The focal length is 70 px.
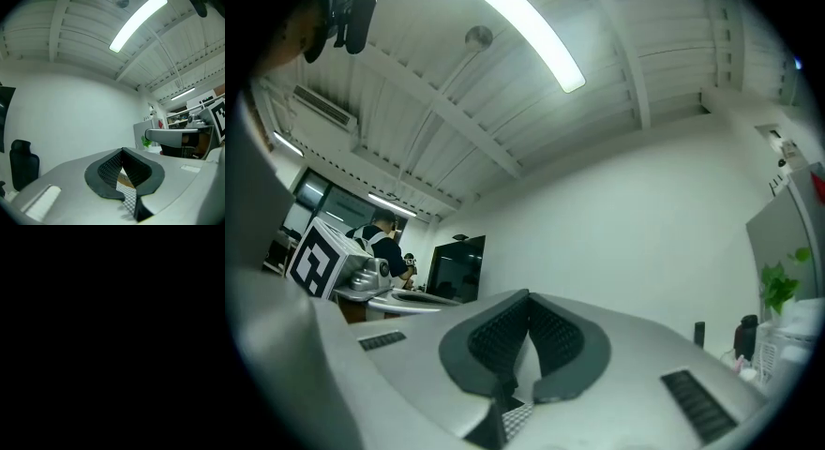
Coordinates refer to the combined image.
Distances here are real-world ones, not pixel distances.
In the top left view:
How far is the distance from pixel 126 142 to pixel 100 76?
64.04 inches

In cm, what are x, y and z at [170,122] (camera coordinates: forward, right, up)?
(262.6, 290.1, -49.8)

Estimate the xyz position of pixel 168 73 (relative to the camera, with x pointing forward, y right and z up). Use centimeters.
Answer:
(149.5, 175.5, 125.6)

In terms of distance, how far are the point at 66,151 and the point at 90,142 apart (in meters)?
0.376

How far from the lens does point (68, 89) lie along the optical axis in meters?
1.047

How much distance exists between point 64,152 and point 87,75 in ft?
4.982

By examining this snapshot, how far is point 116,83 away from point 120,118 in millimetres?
992

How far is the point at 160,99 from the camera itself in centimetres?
307.9

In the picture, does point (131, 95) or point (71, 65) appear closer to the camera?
point (71, 65)

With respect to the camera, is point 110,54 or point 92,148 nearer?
point 92,148

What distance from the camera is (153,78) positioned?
5.870 feet

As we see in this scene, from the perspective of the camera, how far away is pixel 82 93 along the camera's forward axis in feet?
3.783

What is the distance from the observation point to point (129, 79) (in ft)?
6.211

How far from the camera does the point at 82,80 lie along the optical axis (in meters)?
1.241

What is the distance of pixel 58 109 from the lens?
87.2cm

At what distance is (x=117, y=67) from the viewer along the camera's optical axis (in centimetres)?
151.7

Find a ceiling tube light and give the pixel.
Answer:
(138, 22)

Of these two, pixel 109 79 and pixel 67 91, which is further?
pixel 109 79
